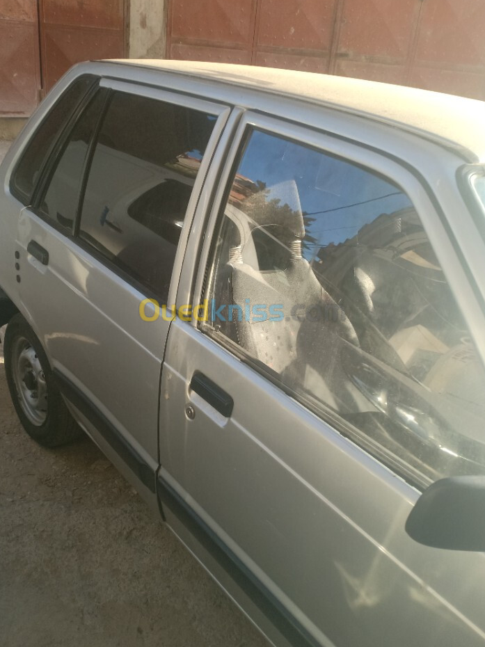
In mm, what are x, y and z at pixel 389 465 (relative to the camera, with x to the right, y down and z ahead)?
(310, 300, 1256)

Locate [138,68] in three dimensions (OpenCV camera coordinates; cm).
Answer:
(-38, -92, 212)

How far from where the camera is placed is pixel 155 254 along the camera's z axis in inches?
74.8

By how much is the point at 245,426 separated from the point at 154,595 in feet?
3.47

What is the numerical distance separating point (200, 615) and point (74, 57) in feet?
25.2

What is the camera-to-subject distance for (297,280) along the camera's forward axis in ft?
5.40

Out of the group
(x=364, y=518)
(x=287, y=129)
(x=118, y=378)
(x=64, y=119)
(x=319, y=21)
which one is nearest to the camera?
(x=364, y=518)

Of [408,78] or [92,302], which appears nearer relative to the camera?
[92,302]

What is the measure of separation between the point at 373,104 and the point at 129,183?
937mm

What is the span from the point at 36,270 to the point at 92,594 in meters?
1.27

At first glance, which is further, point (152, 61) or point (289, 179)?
point (152, 61)

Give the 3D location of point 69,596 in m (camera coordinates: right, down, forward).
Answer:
(-0.63, 0.99, 2.18)

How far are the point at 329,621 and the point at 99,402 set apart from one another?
3.84 ft

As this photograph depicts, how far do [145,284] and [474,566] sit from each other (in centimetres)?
123

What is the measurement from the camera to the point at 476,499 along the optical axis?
39.1 inches

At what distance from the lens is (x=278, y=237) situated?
1.71 metres

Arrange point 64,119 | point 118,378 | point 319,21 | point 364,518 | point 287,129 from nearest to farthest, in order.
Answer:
point 364,518
point 287,129
point 118,378
point 64,119
point 319,21

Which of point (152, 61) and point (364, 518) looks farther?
point (152, 61)

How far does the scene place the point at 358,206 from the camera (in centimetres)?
144

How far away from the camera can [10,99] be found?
787 cm

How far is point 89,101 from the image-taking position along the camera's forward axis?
2.31m

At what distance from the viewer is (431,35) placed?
27.5 feet

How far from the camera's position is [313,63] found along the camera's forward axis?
8.42 metres
